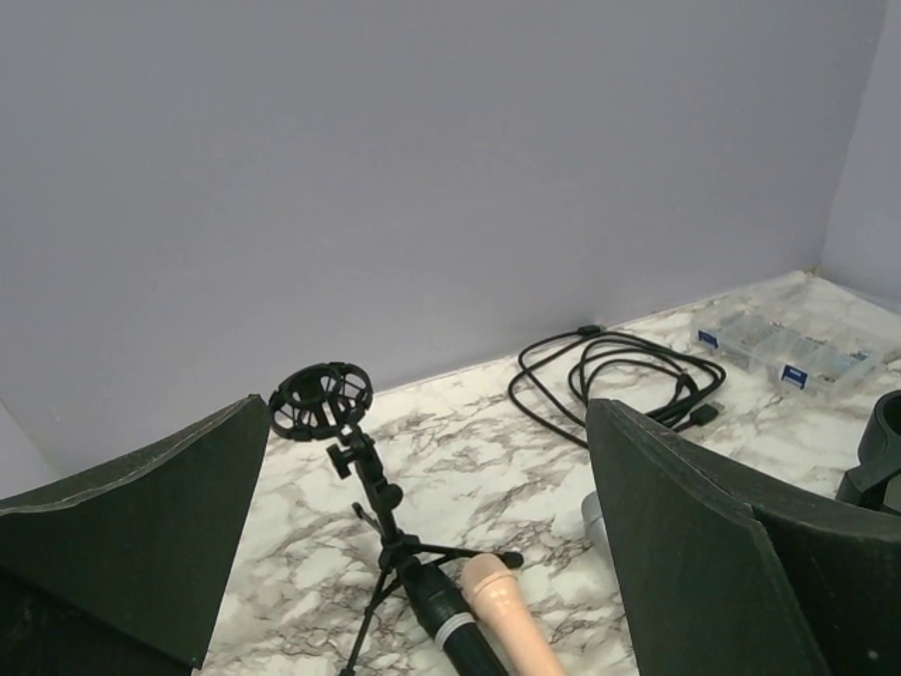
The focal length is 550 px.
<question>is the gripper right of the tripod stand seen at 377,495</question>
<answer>Yes.</answer>
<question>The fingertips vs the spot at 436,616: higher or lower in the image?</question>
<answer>The fingertips are higher in the image.</answer>
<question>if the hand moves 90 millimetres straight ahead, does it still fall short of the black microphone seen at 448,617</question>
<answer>No.</answer>
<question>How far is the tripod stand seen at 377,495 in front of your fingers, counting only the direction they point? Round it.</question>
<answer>The approach-axis offset between the TCP and the tripod stand seen at 377,495 is 4 inches.</answer>
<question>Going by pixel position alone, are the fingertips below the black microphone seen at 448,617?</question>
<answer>No.</answer>
